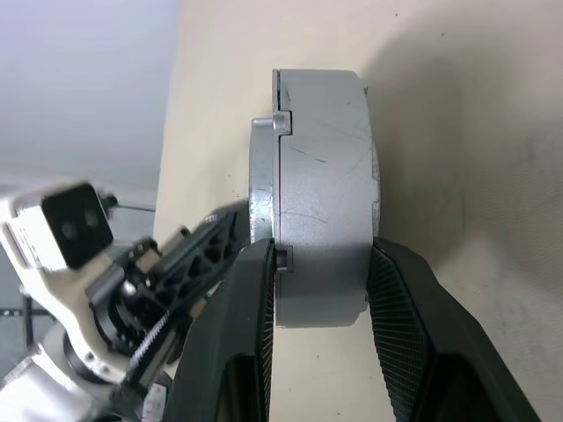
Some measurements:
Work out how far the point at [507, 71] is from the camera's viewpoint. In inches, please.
The camera is separated from the point at [507, 71] by 4.3 in.
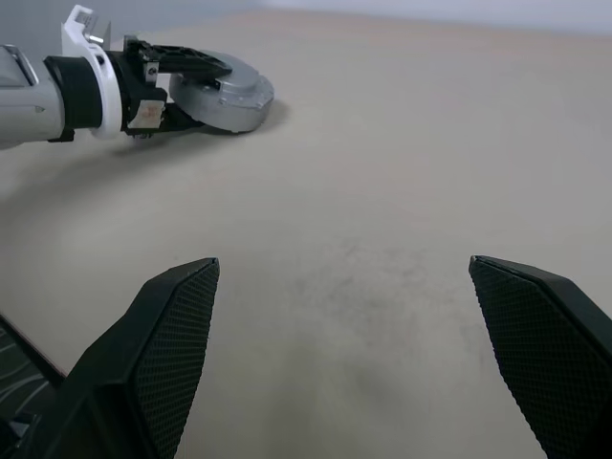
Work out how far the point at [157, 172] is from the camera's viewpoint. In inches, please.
The camera is separated from the point at [157, 172] by 11.0 in.
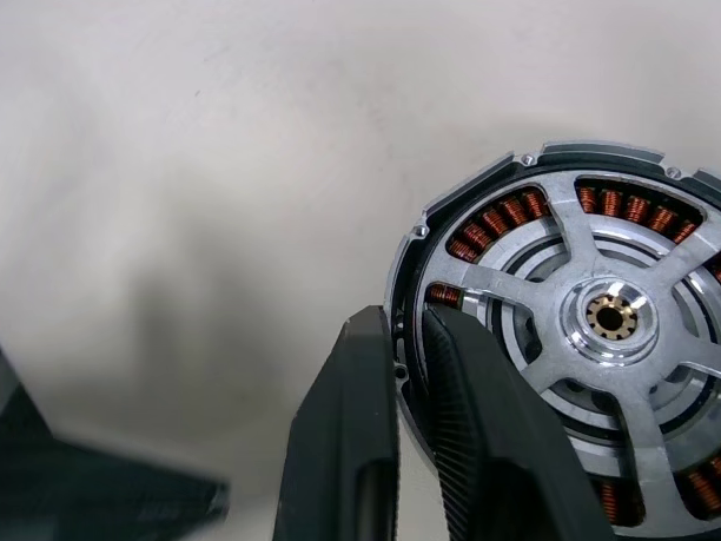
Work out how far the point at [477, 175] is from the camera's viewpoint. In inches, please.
The camera is separated from the point at [477, 175] by 4.2 in.
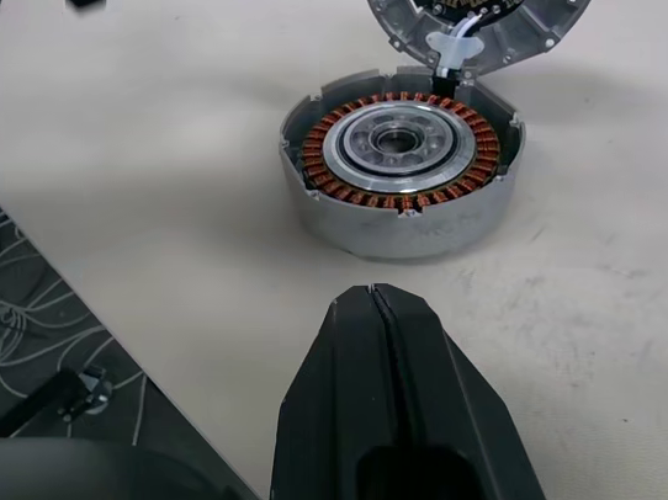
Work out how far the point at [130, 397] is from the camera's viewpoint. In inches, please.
The camera is separated from the point at [130, 397] by 35.2 in.
